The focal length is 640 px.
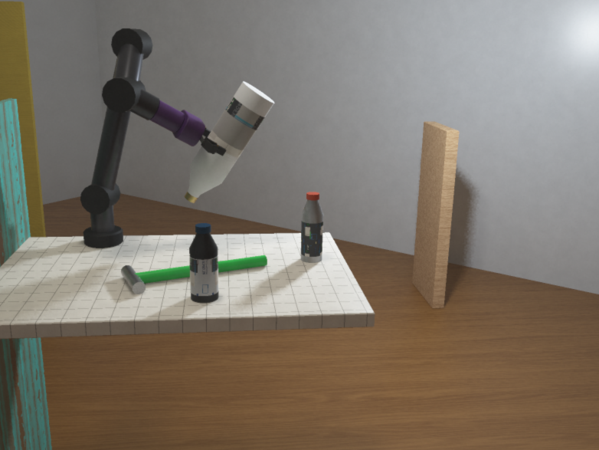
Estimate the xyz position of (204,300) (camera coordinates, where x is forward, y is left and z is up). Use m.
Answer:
(1.261, 0.186, -0.147)

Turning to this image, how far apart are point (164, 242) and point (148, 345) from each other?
4.048 ft

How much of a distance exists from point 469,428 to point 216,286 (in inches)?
51.57

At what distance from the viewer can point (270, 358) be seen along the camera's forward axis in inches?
104.07

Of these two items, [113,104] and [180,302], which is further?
[113,104]

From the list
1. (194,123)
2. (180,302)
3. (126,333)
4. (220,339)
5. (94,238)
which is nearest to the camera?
(126,333)

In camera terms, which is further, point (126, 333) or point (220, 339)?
point (220, 339)

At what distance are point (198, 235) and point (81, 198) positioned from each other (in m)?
0.46

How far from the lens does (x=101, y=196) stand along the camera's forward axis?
1545 mm

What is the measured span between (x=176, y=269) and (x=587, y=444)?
155.1cm

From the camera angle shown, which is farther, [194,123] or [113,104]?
[194,123]

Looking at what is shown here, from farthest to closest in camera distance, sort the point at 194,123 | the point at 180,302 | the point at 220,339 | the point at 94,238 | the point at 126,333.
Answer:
the point at 220,339 > the point at 94,238 > the point at 194,123 > the point at 180,302 > the point at 126,333

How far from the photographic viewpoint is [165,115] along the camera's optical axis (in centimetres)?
142.6

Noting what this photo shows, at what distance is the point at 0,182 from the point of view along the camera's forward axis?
4.740 ft

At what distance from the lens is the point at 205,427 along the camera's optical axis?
2165mm

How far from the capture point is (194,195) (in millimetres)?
1558

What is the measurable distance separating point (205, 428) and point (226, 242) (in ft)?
2.73

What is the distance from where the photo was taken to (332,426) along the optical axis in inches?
85.98

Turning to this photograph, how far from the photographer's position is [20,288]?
1.32m

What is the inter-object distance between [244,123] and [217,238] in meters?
0.34

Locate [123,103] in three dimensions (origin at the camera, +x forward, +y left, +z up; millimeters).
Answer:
(1362, 372, 256)

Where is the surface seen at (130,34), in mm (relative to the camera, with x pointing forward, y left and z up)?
(1438, 378, 425)

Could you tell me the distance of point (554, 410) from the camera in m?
2.31
